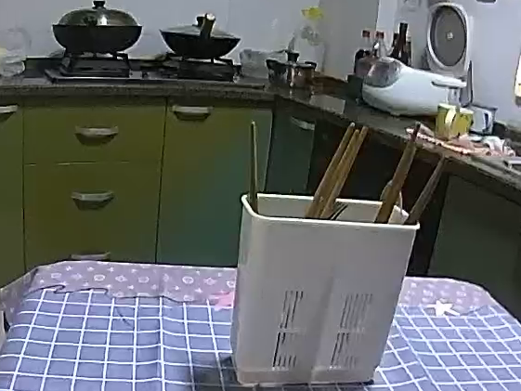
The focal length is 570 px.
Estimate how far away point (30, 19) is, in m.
2.04
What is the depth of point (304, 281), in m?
0.46
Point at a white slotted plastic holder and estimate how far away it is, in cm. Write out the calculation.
Pixel: (314, 285)
Edges: (235, 287), (398, 299)
Size in the image = sqrt((398 - 235)^2 + (299 - 287)^2) = 163 px
Physical size ≈ 14.3 cm
Depth = focal length * physical size / size in the image = 570 * 14.3 / 163 = 50.0 cm
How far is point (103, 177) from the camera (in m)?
1.88
